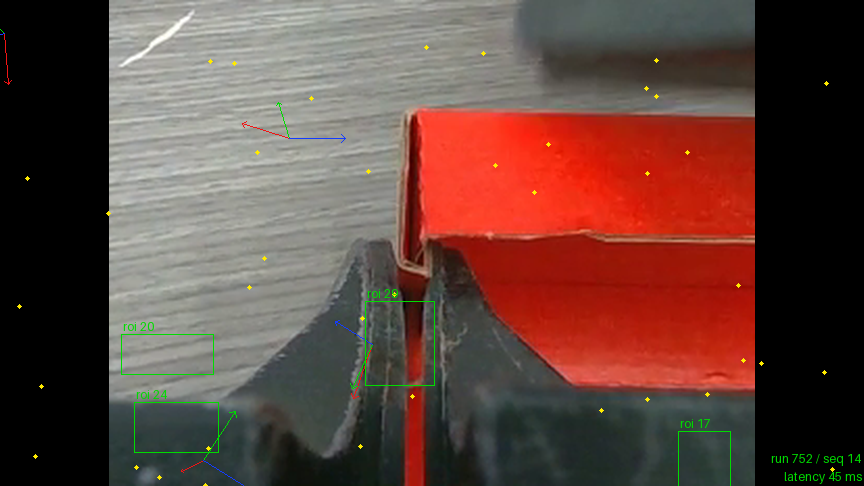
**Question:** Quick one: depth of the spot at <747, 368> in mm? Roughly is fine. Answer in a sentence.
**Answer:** Along the camera's viewing axis, the spot at <747, 368> is 177 millimeters out.

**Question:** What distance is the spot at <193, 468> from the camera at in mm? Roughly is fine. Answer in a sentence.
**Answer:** The depth of the spot at <193, 468> is 34 millimeters.

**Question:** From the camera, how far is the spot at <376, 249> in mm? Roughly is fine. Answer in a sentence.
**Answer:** Measured from the camera, the spot at <376, 249> is 146 millimeters away.

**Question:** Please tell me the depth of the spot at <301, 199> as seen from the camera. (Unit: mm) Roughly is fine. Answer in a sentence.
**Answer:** By my estimate, the spot at <301, 199> is 203 millimeters from the camera.

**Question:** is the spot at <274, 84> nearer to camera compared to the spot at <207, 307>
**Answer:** No

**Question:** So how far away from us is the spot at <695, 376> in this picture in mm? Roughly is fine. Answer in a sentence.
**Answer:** The spot at <695, 376> lies at roughly 176 millimeters from the camera.

